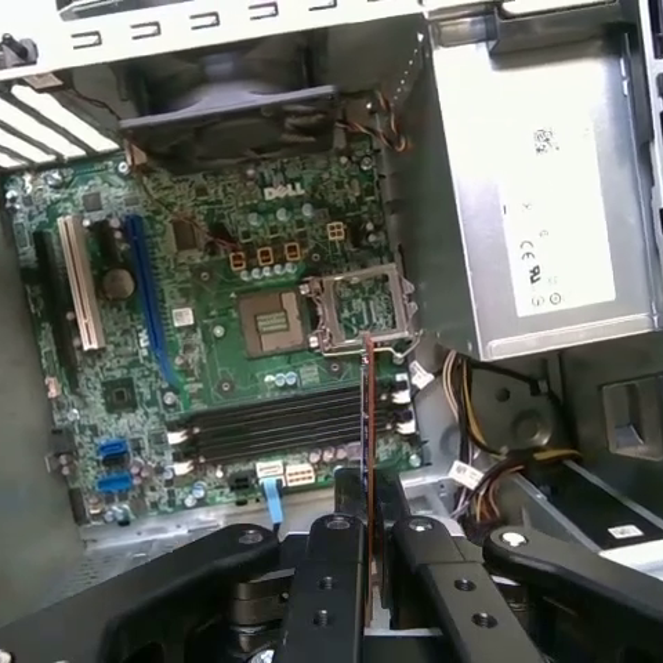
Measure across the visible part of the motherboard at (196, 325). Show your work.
Real size ≈ 24.7 cm
Edge pixels: (40, 352), (408, 290)
Size in pixels = √((408 − 40)² + (352 − 290)²) = 373 px
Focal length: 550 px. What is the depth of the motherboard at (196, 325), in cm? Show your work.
Distance from the camera = focal length × real size / size in pixels = 550 × 24.7 / 373 = 36.4 cm
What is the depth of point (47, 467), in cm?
35.2
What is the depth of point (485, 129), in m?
0.22
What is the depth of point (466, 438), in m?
0.38
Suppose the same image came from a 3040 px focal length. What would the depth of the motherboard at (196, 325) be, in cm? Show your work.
Distance from the camera = focal length × real size / size in pixels = 3040 × 24.7 / 373 = 201.3 cm
